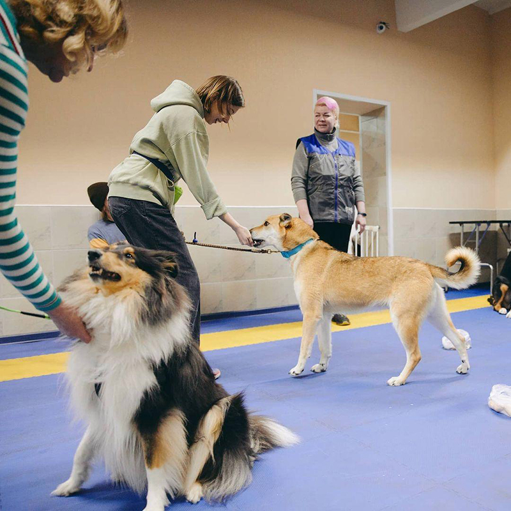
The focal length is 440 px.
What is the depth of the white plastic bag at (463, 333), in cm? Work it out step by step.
Endpoints: (441, 340), (471, 340)
Physical size ≈ 21.8 cm
Size in the image = 471 - 441 = 30 px
Depth = focal length * physical size / size in the image = 440 * 21.8 / 30 = 319.7 cm
